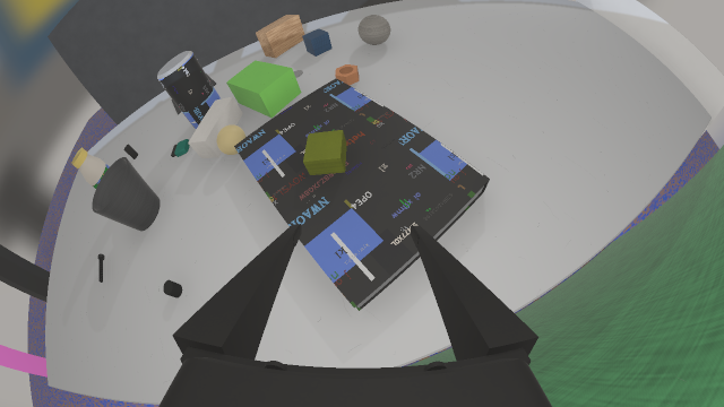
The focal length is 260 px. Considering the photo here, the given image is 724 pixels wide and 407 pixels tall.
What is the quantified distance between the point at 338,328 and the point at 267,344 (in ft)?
0.222

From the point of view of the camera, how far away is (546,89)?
0.999 ft

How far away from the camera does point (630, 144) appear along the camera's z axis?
0.237m

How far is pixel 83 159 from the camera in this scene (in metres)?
0.221

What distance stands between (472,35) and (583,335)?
1.735ft

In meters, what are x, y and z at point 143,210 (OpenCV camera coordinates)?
(-0.292, 0.010, 0.264)

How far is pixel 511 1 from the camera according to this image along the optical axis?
510 millimetres

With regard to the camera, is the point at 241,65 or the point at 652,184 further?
the point at 241,65

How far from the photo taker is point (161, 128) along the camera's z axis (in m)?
0.407

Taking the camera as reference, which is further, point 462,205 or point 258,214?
point 258,214

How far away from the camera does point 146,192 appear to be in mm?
270

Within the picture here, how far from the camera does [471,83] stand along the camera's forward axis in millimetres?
324

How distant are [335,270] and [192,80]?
13.11 inches

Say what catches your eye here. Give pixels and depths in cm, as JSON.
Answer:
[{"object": "nut", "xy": [347, 77], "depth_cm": 34.0}, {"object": "block", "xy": [326, 153], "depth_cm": 23.1}, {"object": "book", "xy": [370, 188], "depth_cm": 23.2}, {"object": "cap", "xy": [172, 288], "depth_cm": 21.8}, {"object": "cup", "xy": [128, 198], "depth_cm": 23.5}, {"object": "ball", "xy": [230, 139], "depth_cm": 28.8}]

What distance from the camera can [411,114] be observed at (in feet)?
1.001

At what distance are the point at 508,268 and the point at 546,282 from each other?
0.137 feet

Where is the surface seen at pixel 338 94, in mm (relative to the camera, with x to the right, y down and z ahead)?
(-29, -136, 307)

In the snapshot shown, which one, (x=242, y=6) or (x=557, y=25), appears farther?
(x=242, y=6)
